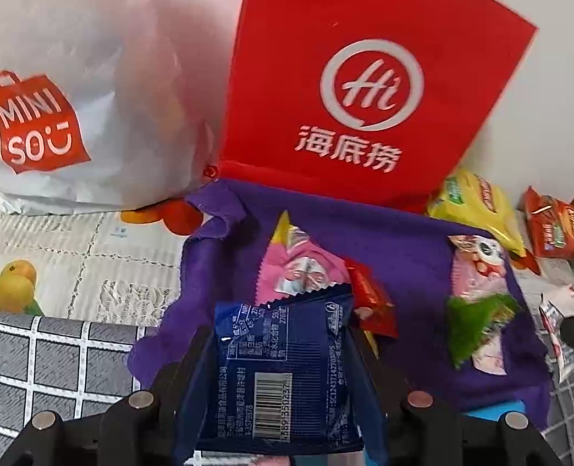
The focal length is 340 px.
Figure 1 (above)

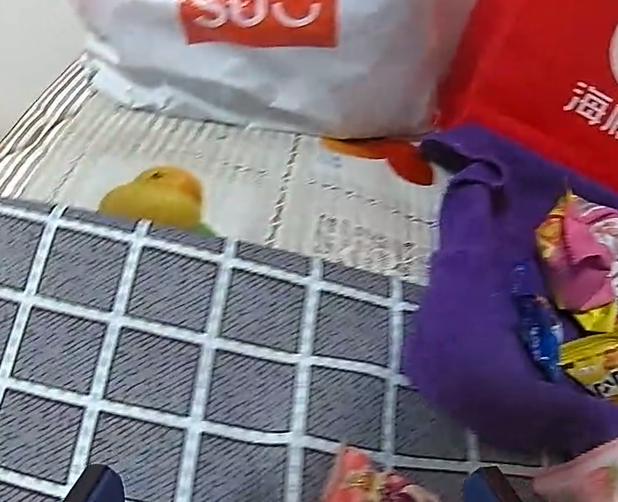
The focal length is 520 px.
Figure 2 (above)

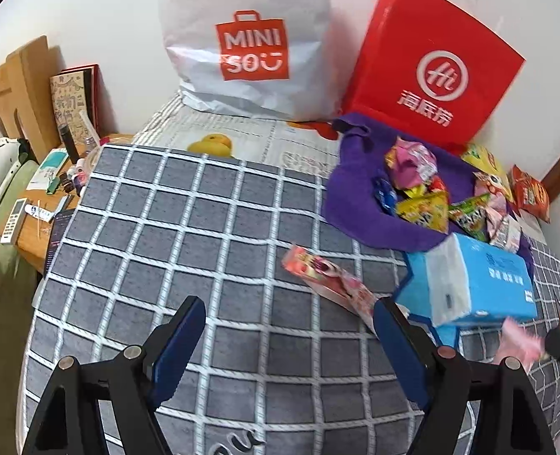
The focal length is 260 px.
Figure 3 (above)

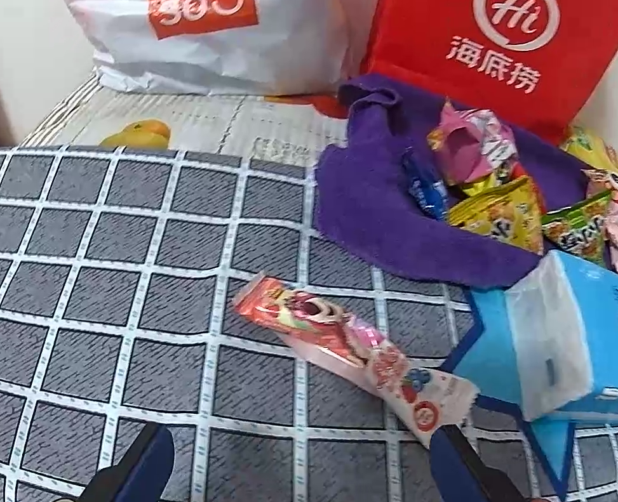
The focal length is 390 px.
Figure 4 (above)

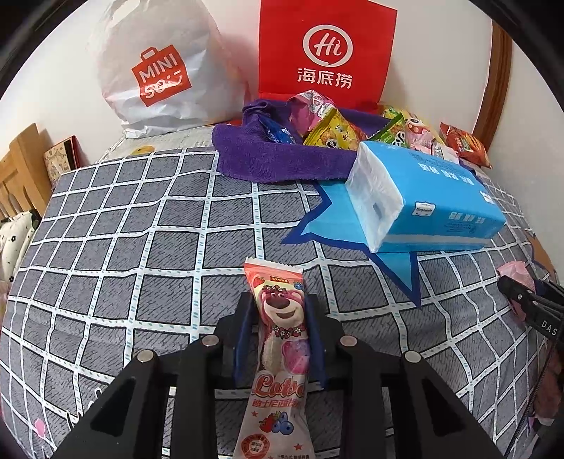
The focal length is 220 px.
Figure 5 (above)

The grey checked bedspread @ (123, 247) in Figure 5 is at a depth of 14 cm.
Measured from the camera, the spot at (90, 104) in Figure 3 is 45 cm away.
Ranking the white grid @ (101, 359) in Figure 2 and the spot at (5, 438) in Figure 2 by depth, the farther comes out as the white grid @ (101, 359) in Figure 2.
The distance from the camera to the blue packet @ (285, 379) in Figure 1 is 10 cm.
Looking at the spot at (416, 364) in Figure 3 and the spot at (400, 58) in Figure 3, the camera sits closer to the spot at (416, 364) in Figure 3.
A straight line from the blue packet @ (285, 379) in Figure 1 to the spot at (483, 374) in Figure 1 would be 26 cm long.
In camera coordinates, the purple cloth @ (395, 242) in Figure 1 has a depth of 35 cm.
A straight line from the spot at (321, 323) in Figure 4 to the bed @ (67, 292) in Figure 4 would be 13 cm long.
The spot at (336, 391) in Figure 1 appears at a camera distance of 10 cm.
